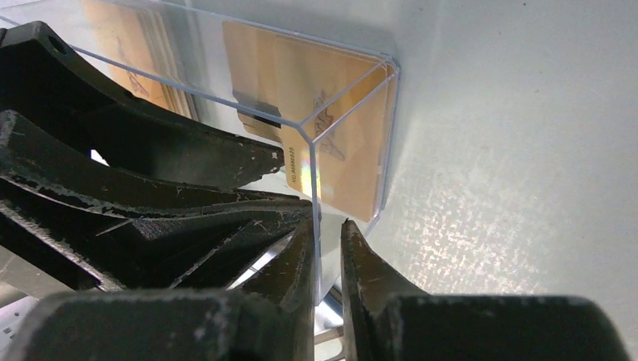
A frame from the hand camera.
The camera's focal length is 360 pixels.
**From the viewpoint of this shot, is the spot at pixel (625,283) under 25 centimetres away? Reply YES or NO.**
YES

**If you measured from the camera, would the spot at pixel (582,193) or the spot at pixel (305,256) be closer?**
Closer: the spot at pixel (305,256)

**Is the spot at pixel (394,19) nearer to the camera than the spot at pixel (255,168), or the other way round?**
The spot at pixel (394,19) is in front.

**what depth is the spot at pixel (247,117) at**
That's 20.1 centimetres.

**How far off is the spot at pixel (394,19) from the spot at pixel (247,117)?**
I'd say 10.1 centimetres.

